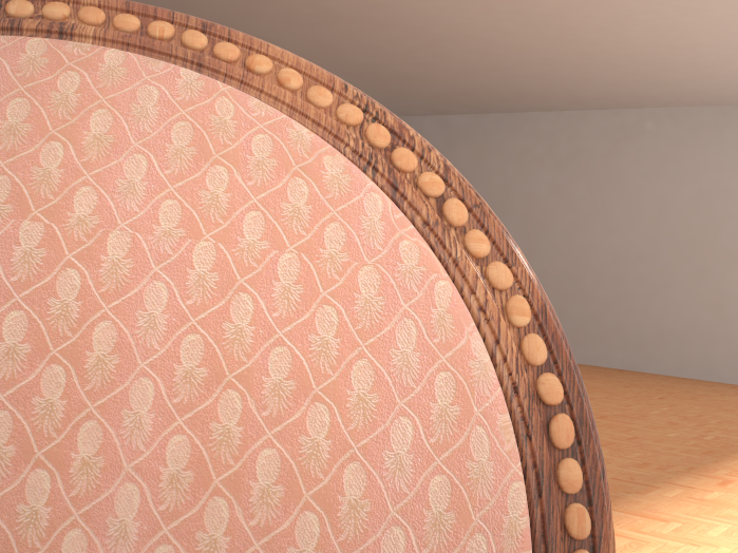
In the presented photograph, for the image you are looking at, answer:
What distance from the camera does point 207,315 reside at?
0.28 m

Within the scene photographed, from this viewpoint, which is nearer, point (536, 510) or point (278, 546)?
point (278, 546)

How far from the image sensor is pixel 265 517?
0.88ft

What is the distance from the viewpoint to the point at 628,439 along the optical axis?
6.44 m

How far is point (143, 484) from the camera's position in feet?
0.88

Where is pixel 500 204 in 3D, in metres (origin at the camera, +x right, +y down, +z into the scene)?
(2.19, -1.21, 15.78)

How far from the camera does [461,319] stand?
30 centimetres

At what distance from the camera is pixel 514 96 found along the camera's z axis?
14518 mm

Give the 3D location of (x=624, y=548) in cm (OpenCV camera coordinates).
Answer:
(91, 97, 343)

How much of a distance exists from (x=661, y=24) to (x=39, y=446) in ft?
36.0

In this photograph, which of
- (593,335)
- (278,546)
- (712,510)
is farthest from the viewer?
(593,335)

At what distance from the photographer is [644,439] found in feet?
21.4

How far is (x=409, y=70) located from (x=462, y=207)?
13.4 metres

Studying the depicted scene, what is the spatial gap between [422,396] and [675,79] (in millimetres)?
13314

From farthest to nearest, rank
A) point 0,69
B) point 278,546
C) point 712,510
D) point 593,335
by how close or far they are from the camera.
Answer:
point 593,335 → point 712,510 → point 0,69 → point 278,546

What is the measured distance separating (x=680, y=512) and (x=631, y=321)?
10630 mm

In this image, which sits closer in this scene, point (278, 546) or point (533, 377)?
point (278, 546)

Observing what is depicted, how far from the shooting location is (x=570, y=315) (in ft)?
49.2

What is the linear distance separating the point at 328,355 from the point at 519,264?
0.25 ft

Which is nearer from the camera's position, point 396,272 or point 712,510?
point 396,272

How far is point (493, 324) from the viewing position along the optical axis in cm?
31

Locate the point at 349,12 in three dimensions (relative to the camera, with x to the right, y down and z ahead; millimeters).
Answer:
(-221, -3050, 10777)

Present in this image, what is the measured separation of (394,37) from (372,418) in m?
11.8
